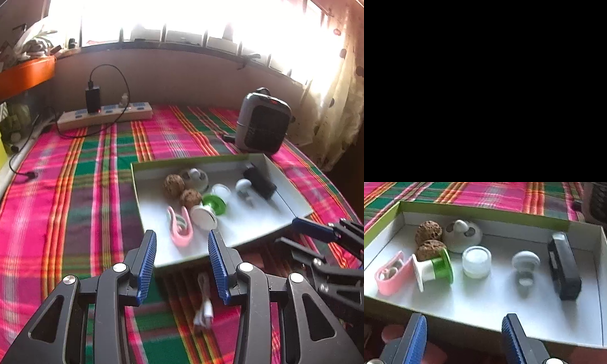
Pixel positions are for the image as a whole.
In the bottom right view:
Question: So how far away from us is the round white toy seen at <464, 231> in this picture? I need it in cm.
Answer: Around 24.3 centimetres.

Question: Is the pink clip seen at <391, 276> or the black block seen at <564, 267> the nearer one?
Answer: The black block.

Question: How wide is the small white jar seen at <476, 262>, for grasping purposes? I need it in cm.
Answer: Around 2.7 centimetres.

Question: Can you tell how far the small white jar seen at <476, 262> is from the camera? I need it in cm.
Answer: Around 21.1 centimetres.

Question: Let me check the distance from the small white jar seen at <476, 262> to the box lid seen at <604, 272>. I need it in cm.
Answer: Around 12.2 centimetres.

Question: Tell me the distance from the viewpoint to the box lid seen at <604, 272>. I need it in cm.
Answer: Around 18.8 centimetres.

